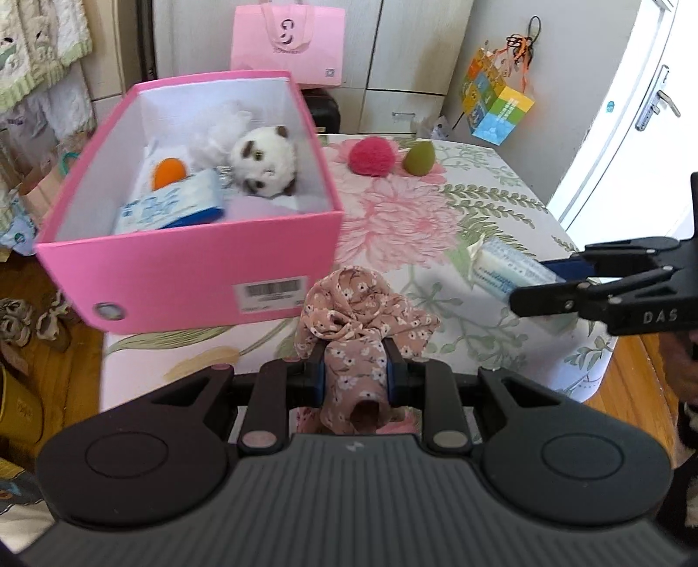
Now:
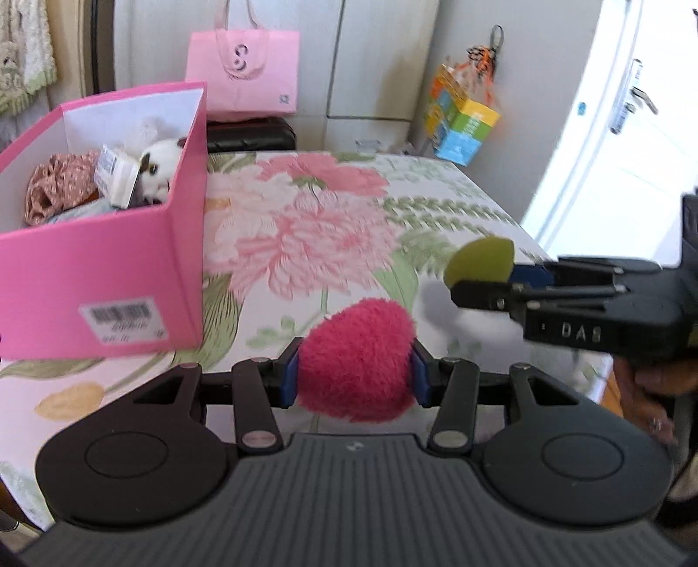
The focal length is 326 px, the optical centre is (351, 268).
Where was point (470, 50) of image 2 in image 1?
[508, 38]
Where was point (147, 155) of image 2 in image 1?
[250, 142]
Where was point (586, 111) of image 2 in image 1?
[614, 109]
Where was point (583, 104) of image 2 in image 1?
[611, 102]
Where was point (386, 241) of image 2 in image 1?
[450, 225]
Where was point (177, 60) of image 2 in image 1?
[220, 32]
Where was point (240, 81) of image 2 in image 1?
[287, 55]
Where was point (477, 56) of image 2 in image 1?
[514, 44]
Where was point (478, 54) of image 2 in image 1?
[516, 42]
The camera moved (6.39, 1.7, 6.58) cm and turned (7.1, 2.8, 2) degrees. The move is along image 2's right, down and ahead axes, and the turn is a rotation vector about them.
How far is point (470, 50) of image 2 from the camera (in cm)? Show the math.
In image 1: (508, 38)
Lens distortion: too large to triangulate
Depth ≈ 70.6 cm
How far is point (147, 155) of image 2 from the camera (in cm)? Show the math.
In image 1: (250, 142)
Lens distortion: too large to triangulate
Depth ≈ 23.1 cm
